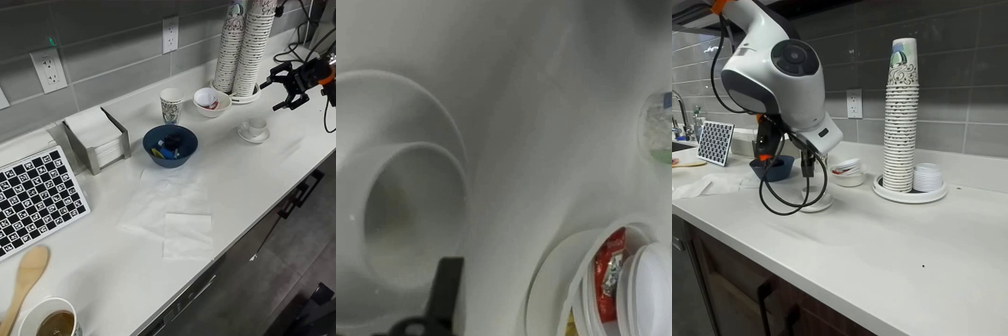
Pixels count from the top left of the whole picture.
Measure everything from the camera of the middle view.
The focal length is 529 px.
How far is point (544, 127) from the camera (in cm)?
36.1
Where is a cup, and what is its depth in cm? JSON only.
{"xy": [348, 216], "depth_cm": 23.1}
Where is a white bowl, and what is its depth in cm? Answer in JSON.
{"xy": [551, 296], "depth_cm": 36.6}
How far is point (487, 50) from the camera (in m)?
0.31
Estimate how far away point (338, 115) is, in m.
0.24
